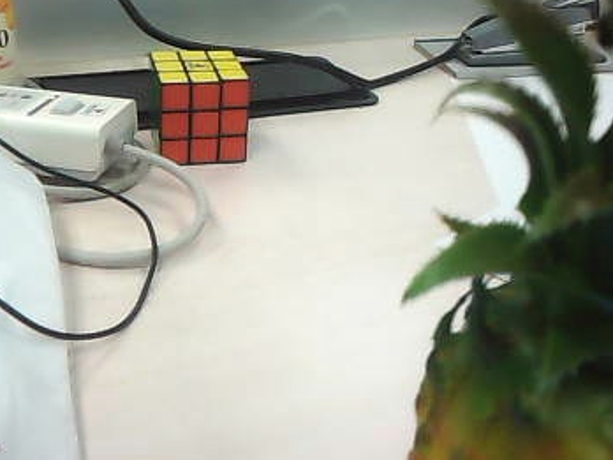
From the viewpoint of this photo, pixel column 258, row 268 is 420 millimetres away.
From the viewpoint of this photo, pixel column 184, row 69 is 500 millimetres away.
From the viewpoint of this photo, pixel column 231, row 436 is 319 millimetres away.
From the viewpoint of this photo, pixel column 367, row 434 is 327 millimetres away.
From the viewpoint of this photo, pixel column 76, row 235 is 429 millimetres away.
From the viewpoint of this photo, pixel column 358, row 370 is 359 millimetres away.
